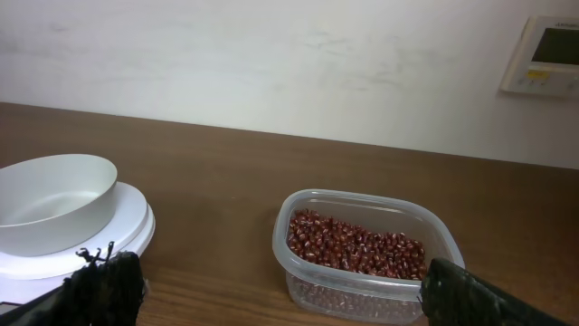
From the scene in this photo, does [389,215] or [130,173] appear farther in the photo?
[130,173]

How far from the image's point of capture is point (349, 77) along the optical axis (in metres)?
0.551

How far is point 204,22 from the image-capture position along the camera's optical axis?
1.782 feet

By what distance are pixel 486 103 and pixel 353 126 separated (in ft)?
0.795

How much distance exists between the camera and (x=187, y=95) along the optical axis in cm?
61.8

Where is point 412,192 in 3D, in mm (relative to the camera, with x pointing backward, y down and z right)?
(-465, 48, 200)

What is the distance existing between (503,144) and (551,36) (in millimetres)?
195

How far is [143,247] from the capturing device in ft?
1.007

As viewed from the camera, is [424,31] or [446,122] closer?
[424,31]

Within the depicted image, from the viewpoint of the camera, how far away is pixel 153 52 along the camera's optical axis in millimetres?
585

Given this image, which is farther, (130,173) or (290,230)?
(130,173)

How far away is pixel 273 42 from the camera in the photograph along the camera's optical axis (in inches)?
21.30

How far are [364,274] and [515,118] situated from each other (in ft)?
1.668

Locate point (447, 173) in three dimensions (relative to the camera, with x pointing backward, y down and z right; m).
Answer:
(-0.529, 0.020, 0.290)

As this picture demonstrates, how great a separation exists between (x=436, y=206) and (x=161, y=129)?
1.735ft

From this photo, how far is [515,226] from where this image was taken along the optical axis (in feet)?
1.326

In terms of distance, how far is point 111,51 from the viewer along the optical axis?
59.6cm
